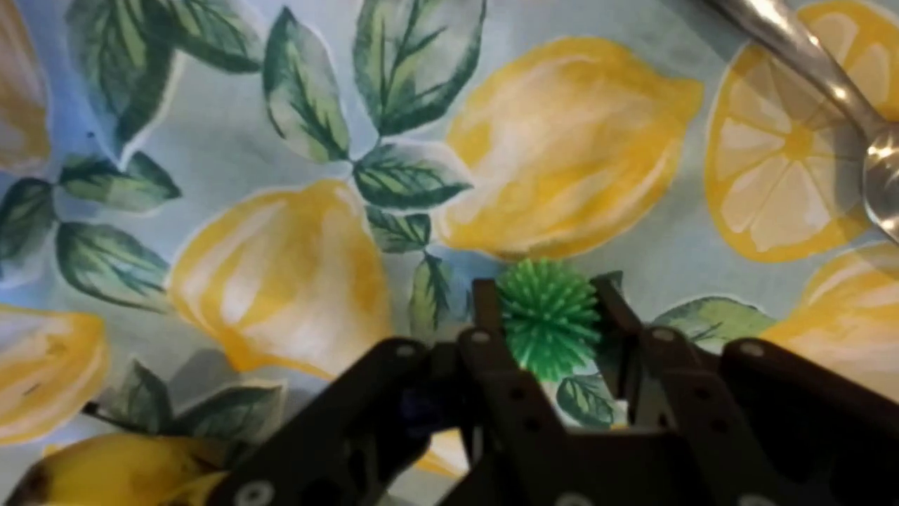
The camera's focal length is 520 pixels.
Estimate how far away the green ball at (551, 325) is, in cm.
16.2
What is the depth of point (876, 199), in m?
0.163
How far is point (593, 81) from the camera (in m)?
0.154
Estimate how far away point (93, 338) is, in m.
0.183
